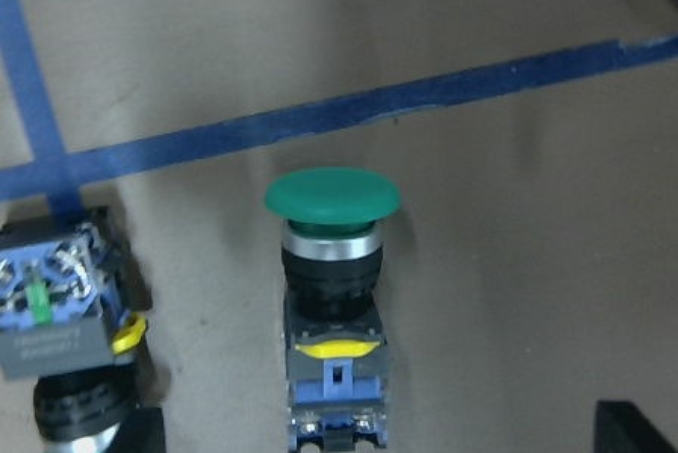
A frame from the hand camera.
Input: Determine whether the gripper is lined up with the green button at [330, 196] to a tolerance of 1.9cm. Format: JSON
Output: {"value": false}
